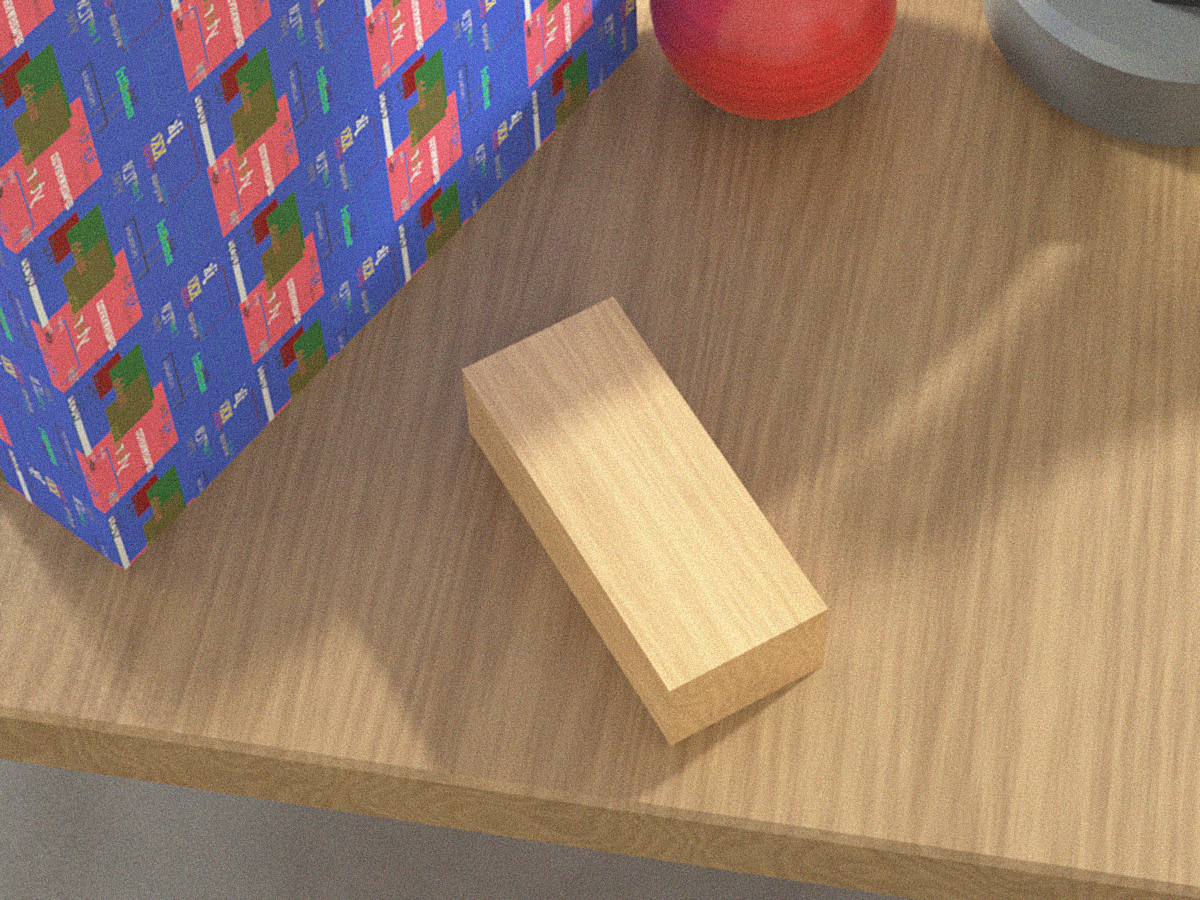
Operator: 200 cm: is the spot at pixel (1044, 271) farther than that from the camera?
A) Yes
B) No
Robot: B
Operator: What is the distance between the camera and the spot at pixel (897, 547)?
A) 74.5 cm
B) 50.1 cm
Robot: A
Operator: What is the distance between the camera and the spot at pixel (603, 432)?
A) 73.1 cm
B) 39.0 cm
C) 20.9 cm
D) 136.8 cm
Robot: A
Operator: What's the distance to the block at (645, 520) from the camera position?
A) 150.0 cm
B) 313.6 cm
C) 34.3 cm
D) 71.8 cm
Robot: D
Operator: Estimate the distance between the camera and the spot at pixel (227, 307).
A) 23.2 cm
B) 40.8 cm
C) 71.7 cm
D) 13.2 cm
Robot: C
